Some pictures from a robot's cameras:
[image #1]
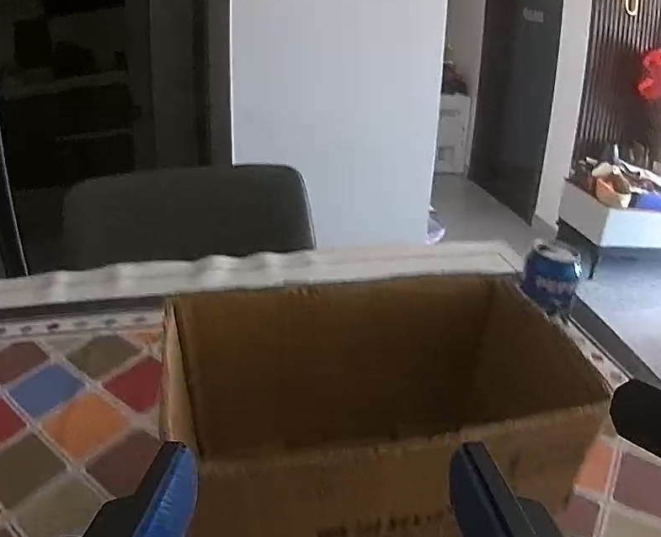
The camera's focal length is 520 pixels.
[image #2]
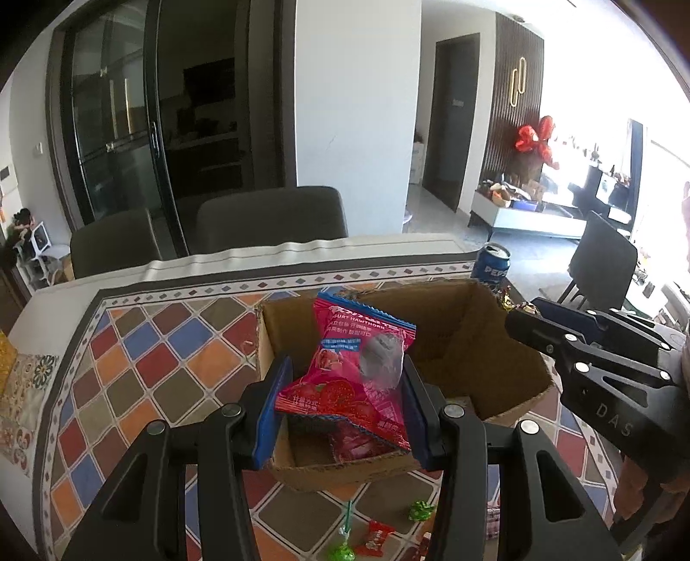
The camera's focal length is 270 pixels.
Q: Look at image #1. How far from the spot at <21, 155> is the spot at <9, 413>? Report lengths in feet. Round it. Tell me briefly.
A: Straight line: 11 ft.
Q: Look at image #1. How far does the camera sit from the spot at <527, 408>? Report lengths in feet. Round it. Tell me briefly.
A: Roughly 1 ft.
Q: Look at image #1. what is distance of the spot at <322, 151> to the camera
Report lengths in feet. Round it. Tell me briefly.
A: Somewhere near 5 ft.
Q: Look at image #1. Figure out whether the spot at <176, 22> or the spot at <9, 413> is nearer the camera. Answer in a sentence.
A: Pretty sure it's the spot at <9, 413>.
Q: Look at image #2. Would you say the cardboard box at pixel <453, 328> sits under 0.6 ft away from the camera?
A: No
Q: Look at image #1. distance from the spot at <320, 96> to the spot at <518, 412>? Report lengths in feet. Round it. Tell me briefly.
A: Roughly 4 ft in a straight line.
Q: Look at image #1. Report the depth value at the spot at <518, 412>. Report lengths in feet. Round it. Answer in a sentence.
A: It's about 1 ft away.
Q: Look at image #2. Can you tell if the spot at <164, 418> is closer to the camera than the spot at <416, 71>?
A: Yes
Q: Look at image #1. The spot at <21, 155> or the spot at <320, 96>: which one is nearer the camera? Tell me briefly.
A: the spot at <320, 96>
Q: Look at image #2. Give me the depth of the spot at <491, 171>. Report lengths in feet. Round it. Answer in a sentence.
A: The camera is 7 ft from the spot at <491, 171>.
